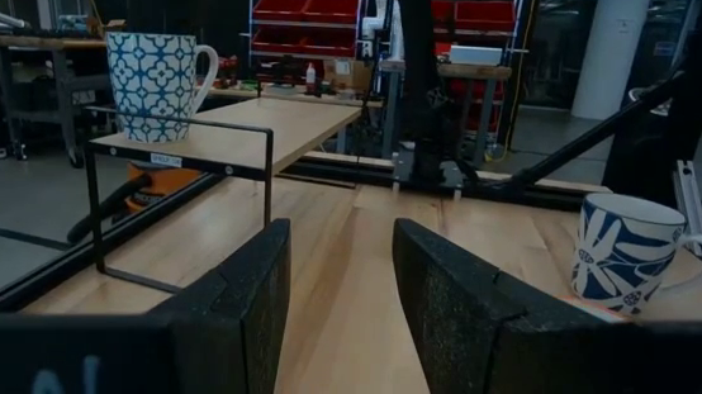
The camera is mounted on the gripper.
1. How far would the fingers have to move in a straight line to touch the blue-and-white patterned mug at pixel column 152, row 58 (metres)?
Approx. 0.338 meters
